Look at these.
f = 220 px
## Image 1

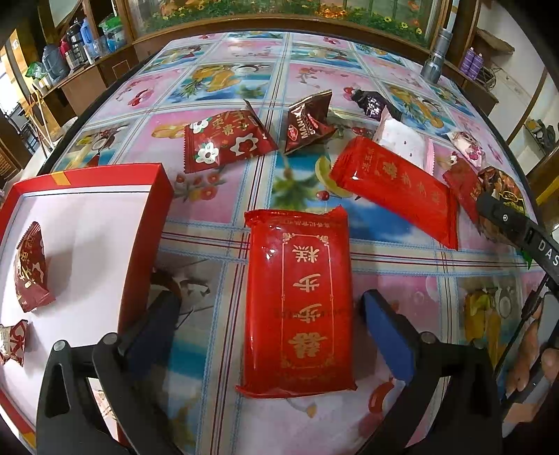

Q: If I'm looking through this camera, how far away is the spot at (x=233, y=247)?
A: around 0.125 metres
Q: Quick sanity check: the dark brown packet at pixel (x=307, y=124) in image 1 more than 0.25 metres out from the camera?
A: no
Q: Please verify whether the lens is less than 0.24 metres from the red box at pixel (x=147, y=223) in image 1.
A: yes
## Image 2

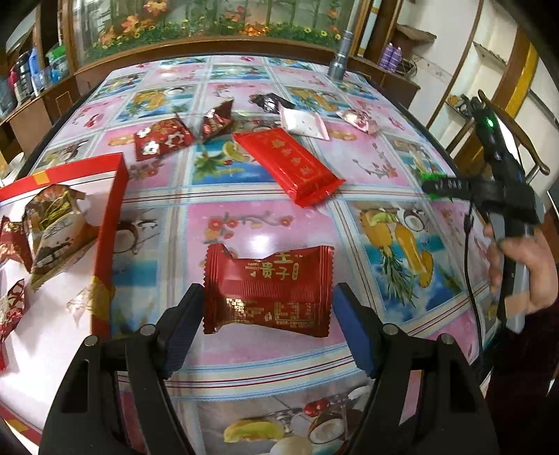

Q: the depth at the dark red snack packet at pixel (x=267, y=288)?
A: around 0.108 metres
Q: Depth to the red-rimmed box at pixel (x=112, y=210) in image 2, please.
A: around 0.136 metres
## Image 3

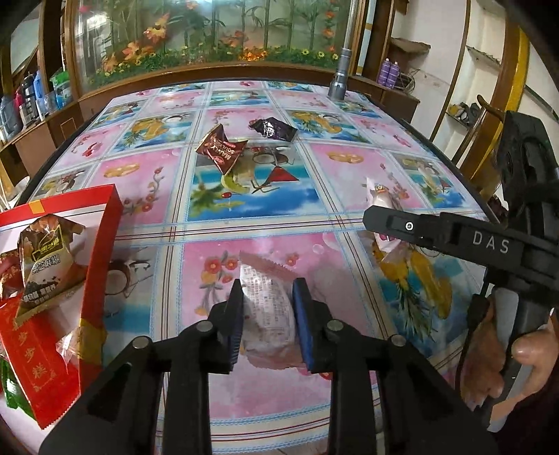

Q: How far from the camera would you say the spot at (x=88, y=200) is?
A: around 0.152 metres
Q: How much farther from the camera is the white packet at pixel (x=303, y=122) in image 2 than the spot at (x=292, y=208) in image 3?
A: 0.049 metres
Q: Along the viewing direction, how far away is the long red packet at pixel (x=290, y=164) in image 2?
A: around 0.195 metres
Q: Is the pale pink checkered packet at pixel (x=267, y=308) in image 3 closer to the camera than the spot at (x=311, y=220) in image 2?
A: yes
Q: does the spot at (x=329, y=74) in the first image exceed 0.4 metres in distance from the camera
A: no
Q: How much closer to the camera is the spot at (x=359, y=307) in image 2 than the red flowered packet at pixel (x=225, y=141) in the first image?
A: 0.053 metres
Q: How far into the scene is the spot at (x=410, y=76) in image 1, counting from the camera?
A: around 0.278 metres
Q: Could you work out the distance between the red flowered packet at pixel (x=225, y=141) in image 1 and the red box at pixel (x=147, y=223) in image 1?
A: around 0.078 metres
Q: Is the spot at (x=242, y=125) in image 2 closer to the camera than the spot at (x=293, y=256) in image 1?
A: no
